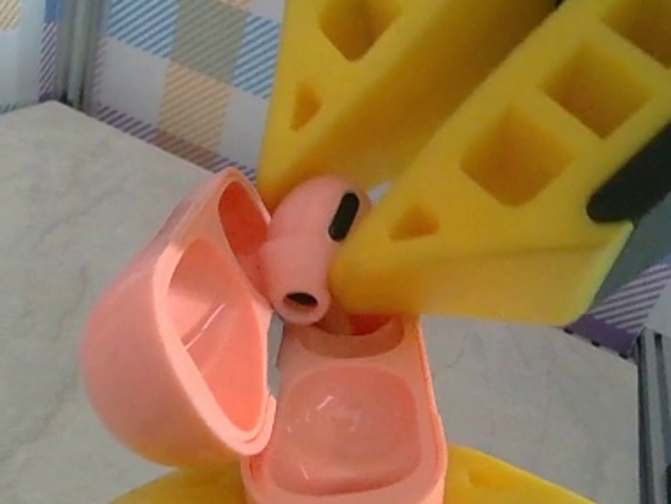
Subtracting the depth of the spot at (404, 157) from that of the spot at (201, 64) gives 0.70 m.
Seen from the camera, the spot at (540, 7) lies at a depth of 0.11 m.
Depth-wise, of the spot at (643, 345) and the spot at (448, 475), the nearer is the spot at (448, 475).
